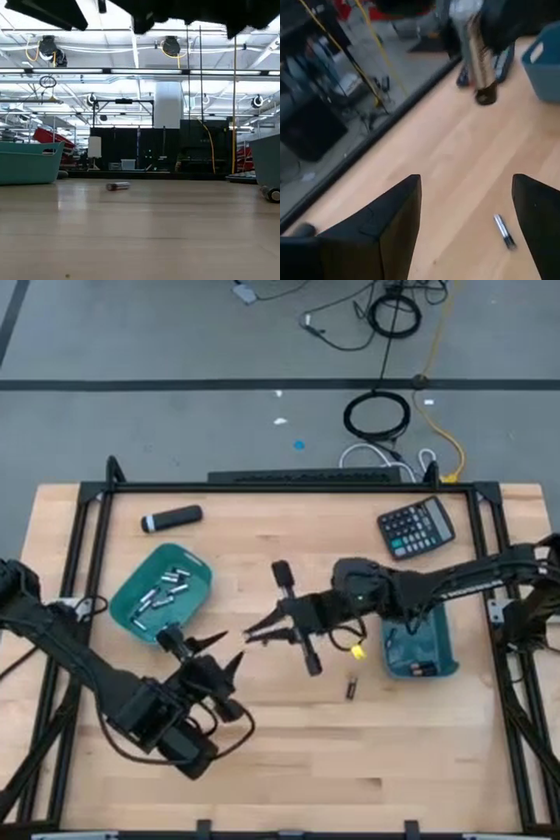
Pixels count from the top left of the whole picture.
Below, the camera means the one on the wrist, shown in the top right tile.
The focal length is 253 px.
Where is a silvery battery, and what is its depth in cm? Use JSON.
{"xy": [504, 232], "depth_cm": 30.0}
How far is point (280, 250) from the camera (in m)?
0.035
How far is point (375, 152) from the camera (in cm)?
53.6
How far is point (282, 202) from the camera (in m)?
2.074
